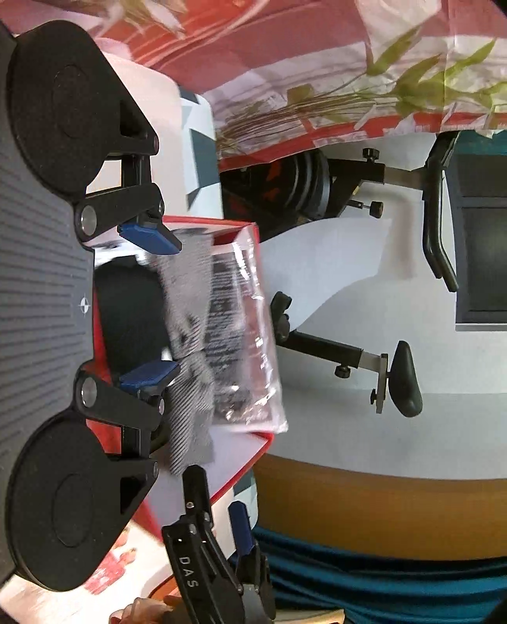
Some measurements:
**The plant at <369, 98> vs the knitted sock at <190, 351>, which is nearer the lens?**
the knitted sock

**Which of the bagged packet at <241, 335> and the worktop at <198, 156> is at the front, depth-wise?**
the bagged packet

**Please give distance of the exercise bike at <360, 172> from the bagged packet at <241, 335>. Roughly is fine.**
70 centimetres

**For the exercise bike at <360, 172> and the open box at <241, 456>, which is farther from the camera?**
the exercise bike

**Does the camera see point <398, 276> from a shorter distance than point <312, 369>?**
yes

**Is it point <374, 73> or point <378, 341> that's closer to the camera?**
point <374, 73>

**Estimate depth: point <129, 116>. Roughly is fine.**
7 centimetres

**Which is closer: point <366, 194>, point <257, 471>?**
point <257, 471>

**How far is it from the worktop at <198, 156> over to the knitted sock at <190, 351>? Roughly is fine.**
33 centimetres

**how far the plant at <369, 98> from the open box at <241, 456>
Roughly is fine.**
68 centimetres

